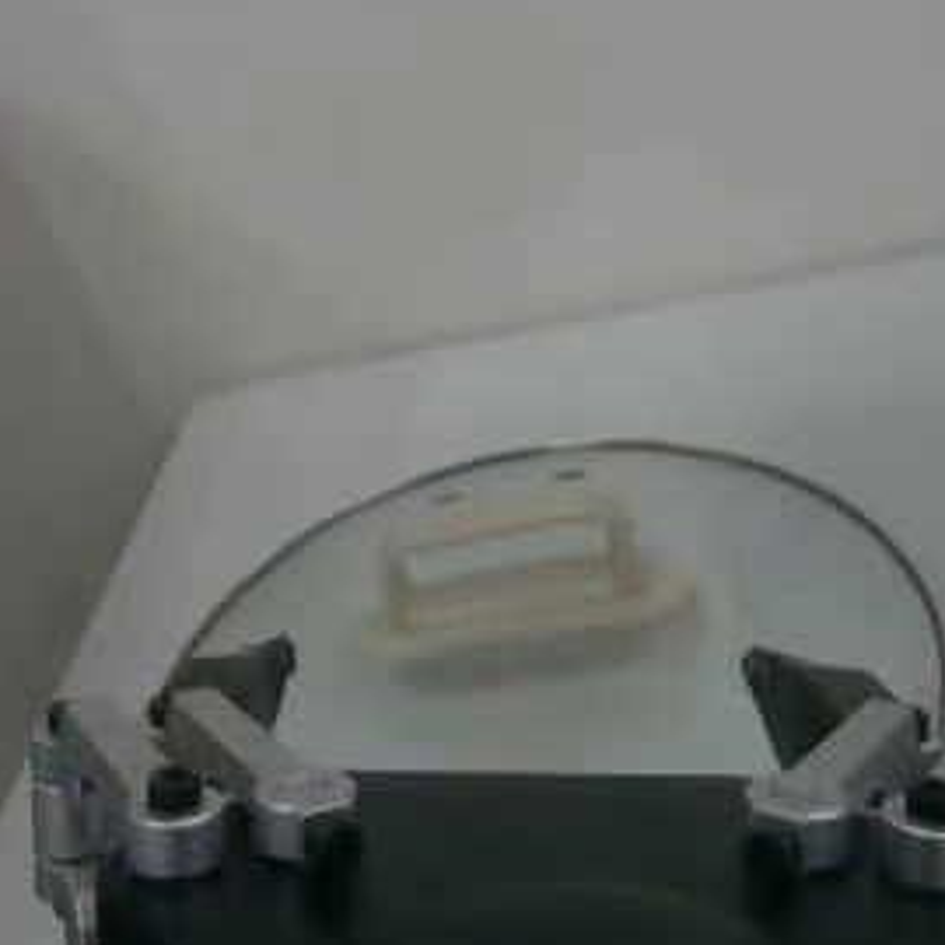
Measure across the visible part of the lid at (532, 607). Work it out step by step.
Actual size ≈ 27.2 cm
Opposite edges: (226, 602), (936, 614)
Size in pixels = √((936 − 226)² + (614 − 602)²) = 710 px
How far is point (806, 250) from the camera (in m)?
0.64
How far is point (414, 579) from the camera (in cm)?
38.5
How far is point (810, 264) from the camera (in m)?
0.64
